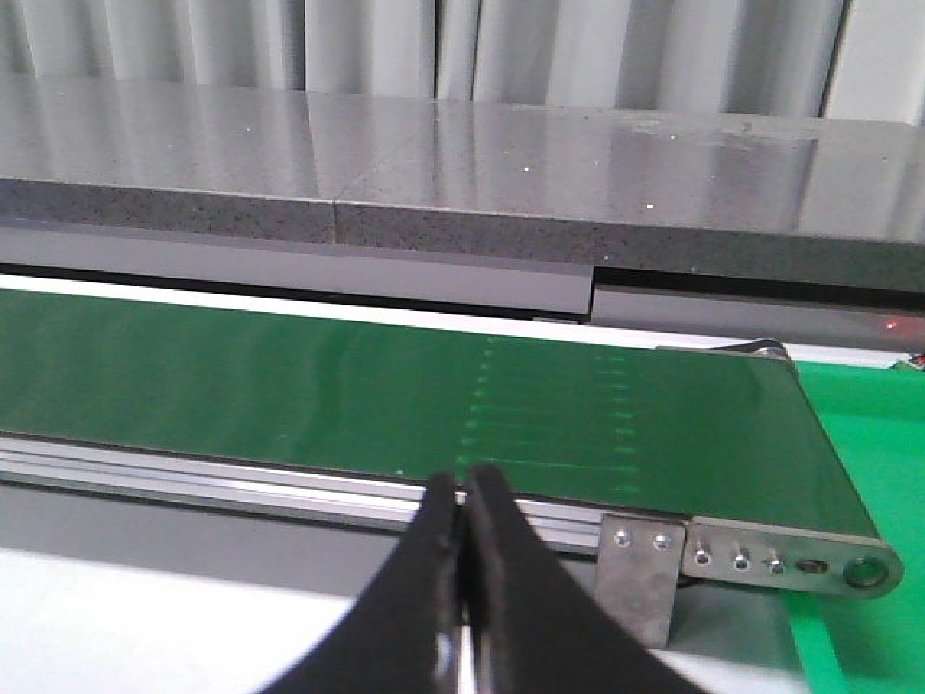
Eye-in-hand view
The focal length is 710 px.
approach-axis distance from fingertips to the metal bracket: 147 mm
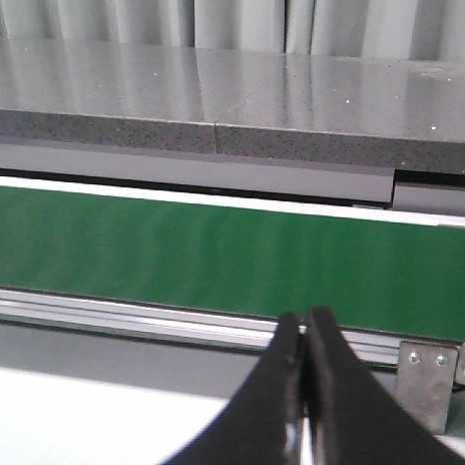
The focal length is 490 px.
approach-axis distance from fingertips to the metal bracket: 147 mm
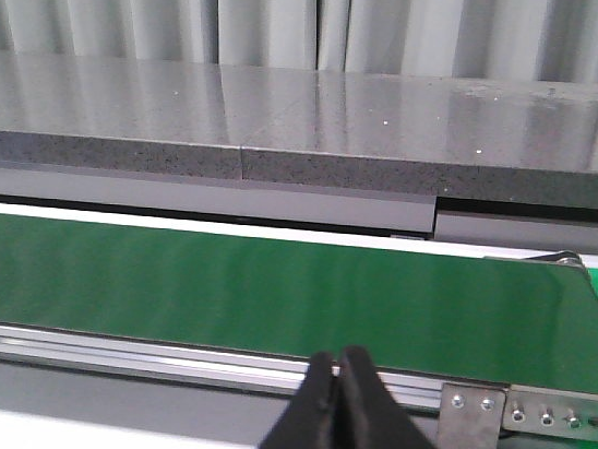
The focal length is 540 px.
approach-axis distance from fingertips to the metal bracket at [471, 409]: 148 mm
